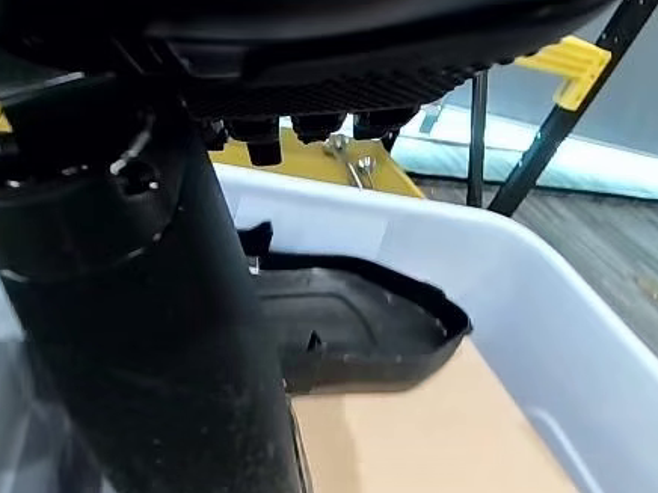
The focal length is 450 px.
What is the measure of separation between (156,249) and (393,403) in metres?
0.279

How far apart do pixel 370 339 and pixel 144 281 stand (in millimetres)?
284

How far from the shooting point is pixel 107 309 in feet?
0.204

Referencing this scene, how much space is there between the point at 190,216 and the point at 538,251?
0.378m

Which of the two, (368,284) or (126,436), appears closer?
(126,436)

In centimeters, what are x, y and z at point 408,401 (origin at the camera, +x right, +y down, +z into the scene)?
(5.2, 10.4, 31.8)

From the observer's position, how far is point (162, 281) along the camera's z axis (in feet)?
0.208

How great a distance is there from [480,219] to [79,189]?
0.402 meters

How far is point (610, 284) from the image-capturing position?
4.645 feet

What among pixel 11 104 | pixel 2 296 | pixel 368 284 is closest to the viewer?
pixel 11 104

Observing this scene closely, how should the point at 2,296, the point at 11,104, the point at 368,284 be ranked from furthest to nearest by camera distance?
1. the point at 368,284
2. the point at 2,296
3. the point at 11,104

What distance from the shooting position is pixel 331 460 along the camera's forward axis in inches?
10.45

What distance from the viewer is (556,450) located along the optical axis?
0.346 metres

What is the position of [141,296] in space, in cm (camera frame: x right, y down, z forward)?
(-2.7, 0.7, 6.3)

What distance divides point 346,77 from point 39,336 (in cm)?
5.9

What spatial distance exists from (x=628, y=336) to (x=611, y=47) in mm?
726

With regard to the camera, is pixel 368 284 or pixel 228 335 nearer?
pixel 228 335

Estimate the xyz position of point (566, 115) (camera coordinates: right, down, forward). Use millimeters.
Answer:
(412, -233, 858)

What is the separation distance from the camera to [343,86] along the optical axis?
0.217 ft

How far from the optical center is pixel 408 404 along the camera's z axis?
317mm

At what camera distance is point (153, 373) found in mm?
69

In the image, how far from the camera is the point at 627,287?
1.431 m

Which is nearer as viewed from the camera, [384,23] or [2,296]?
[384,23]
